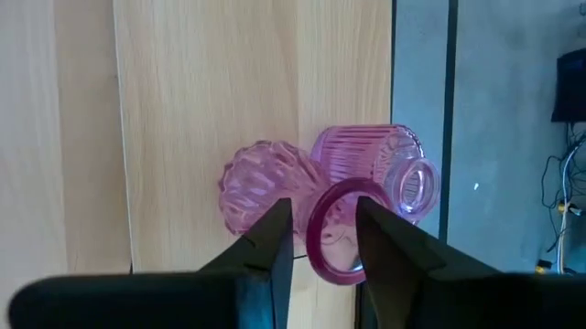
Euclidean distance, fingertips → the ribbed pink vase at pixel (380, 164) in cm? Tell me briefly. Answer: roughly 6.7 cm
